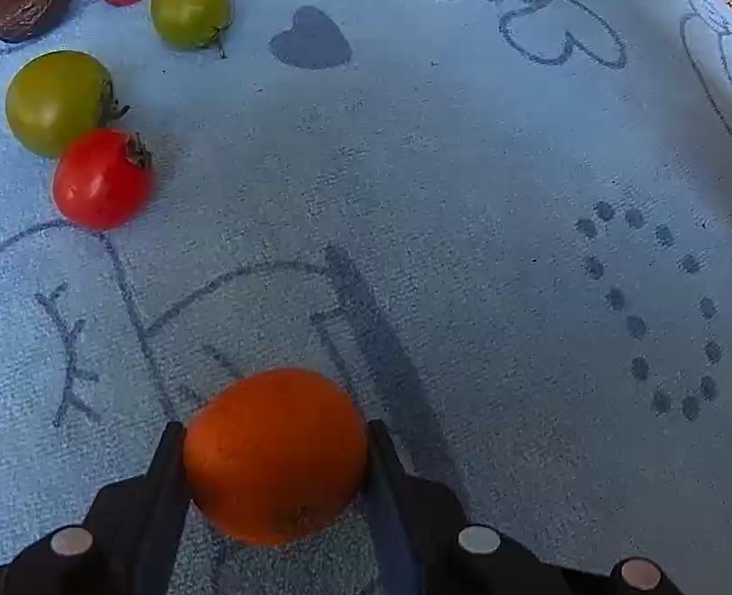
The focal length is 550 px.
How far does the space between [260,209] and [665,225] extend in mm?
144

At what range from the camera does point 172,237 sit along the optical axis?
149 millimetres

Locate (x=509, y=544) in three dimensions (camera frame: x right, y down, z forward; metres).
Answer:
(0.023, 0.037, 0.077)

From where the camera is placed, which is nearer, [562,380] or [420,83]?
[562,380]

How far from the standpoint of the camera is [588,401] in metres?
0.150

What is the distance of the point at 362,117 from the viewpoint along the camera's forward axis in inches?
7.04

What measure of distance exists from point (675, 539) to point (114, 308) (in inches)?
7.01

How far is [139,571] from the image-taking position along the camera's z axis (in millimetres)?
66

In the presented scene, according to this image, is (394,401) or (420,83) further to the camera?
(420,83)

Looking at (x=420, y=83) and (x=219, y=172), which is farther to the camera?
(x=420, y=83)

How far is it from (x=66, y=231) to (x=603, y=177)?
18.1 centimetres

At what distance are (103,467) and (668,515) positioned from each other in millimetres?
160

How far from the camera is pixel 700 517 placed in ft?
0.460

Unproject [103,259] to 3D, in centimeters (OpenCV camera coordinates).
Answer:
(-7.4, -1.1, 14.3)

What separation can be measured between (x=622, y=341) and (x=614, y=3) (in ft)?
0.608

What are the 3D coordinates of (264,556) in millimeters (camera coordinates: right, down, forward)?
(-22, 62, 119)

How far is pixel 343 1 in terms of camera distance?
0.669 ft

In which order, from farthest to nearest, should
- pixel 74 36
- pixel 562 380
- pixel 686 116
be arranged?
pixel 686 116
pixel 74 36
pixel 562 380

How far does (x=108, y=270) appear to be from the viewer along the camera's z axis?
14.2 centimetres

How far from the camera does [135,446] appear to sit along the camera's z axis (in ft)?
0.409

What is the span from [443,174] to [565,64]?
89 millimetres

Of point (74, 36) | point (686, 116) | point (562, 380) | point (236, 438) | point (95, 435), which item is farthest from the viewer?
point (686, 116)

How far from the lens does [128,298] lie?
140 mm
